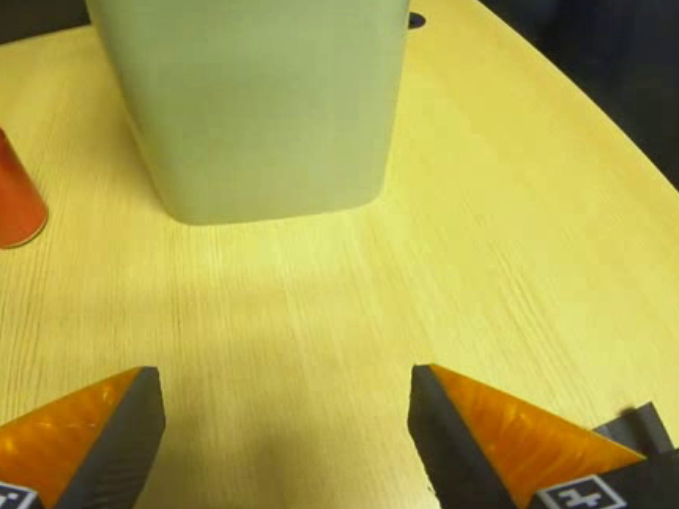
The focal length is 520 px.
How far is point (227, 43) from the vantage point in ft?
0.804

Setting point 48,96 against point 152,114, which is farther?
point 48,96

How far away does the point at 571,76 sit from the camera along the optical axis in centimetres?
76.7

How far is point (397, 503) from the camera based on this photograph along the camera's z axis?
0.261 m

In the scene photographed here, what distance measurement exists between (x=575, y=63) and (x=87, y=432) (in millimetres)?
887

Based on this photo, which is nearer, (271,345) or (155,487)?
(155,487)

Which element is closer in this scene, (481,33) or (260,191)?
(260,191)

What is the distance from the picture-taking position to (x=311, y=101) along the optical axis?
0.292 metres

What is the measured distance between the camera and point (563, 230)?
0.378 meters

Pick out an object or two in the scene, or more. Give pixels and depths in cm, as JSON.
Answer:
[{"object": "garbage bin", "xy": [252, 41], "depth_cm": 24.7}]

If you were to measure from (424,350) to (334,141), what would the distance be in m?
0.164

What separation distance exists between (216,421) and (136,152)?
285 mm

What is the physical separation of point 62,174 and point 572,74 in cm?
79.5

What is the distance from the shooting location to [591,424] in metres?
0.285

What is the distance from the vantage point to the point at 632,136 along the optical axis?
0.741m

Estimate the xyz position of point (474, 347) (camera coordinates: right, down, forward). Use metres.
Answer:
(0.089, 0.071, 0.322)

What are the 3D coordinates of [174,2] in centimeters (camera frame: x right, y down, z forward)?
(-8.2, -14.1, 21.5)

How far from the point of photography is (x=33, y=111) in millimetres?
465
